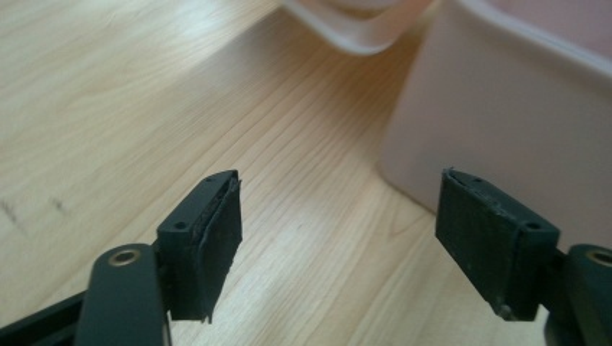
At what distance from the camera does pixel (462, 157) appear?
Answer:
188 mm
Please determine how far apart pixel (492, 157) and pixel (185, 265) are.
Answer:
173 mm
which one is more distant pixel (185, 265) or pixel (492, 157)
Answer:
Pixel (492, 157)
Give me the range from the camera to pixel (609, 142).
Answer:
141 mm
Next, the distance between pixel (609, 142) and pixel (462, 157).
Answer:
64 mm
